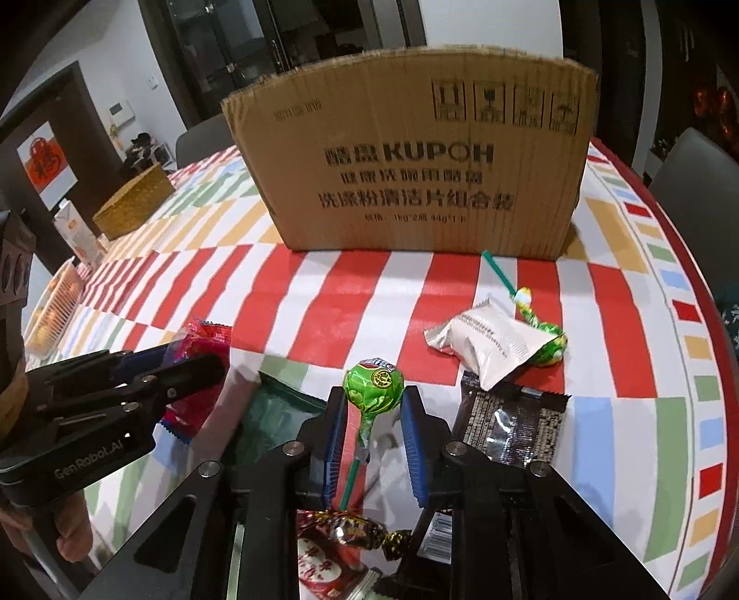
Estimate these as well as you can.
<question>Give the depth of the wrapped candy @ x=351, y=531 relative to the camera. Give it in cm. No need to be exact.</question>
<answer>10 centimeters</answer>
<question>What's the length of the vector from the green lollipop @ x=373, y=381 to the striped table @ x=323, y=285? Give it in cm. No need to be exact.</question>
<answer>12 centimeters</answer>
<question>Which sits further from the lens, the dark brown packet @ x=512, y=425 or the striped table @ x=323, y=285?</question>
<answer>the striped table</answer>
